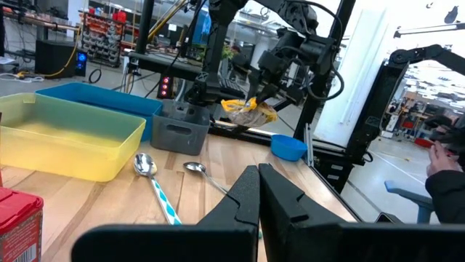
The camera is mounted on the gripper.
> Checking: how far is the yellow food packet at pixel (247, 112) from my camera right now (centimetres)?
56.5
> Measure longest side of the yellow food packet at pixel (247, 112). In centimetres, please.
12.1
